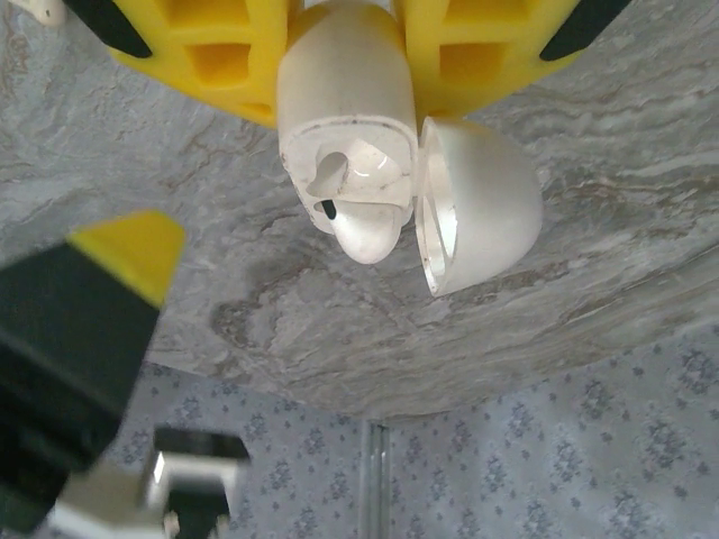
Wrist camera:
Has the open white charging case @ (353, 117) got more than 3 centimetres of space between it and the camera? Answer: yes
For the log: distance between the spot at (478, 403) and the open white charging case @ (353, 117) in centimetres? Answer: 68.5 centimetres
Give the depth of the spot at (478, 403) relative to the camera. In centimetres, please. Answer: 67.3 centimetres
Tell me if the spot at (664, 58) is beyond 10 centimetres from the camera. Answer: yes
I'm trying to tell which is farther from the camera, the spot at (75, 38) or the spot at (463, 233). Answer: the spot at (75, 38)
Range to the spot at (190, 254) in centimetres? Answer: 40.6 centimetres
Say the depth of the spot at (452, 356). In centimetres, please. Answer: 54.5 centimetres
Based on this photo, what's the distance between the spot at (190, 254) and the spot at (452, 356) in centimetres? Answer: 32.9 centimetres
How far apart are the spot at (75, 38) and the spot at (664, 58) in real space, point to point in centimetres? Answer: 32.6 centimetres
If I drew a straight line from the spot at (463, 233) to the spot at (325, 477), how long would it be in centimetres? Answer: 80.9 centimetres
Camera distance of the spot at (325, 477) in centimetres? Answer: 77.5 centimetres
